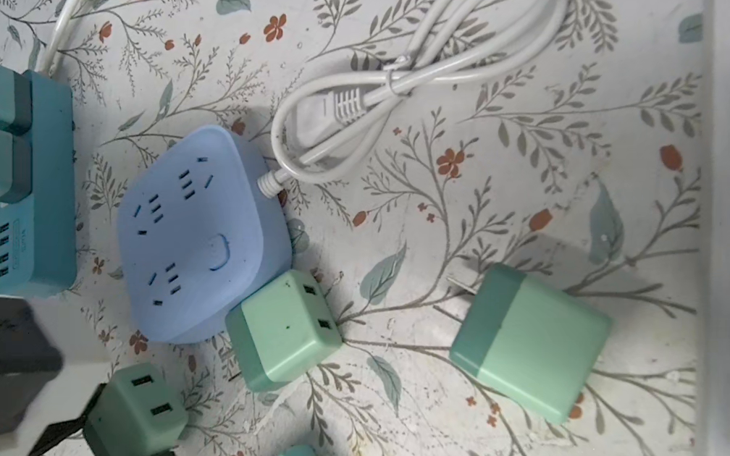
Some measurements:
| est. distance point (x=29, y=146) to the blue socket block near (x=202, y=234) | 188 millimetres. |
| measured depth of the blue socket block near (x=202, y=234) | 254 millimetres. |
| point (x=365, y=441)–point (x=408, y=378) distance | 35 millimetres. |
| deeper of point (x=29, y=146) and point (x=408, y=378) | Point (x=29, y=146). |
